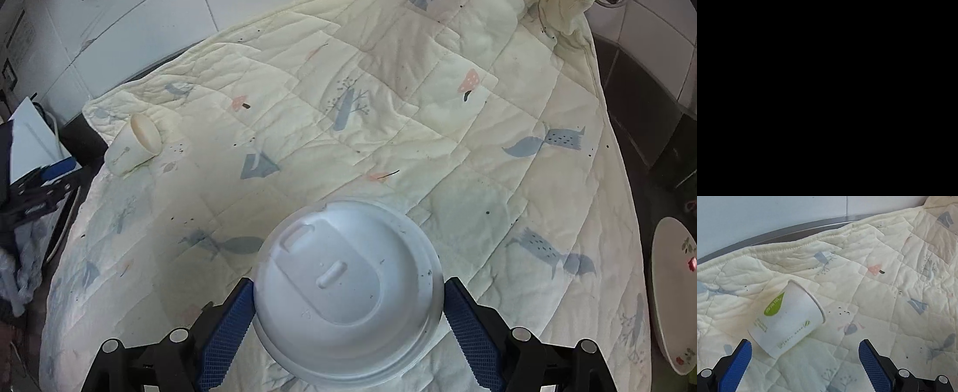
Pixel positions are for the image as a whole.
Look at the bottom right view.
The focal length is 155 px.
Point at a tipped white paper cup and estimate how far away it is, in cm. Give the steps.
Pixel: (787, 323)
Edge pixels: (763, 350), (812, 295)
Span in pixels = sqrt((812 - 763)^2 + (350 - 295)^2) = 74 px
True span: about 8.3 cm
Depth = focal length * true span / span in pixels = 155 * 8.3 / 74 = 17.4 cm
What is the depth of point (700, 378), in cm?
6.1
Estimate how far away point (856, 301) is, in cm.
24.8
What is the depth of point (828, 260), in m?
0.24
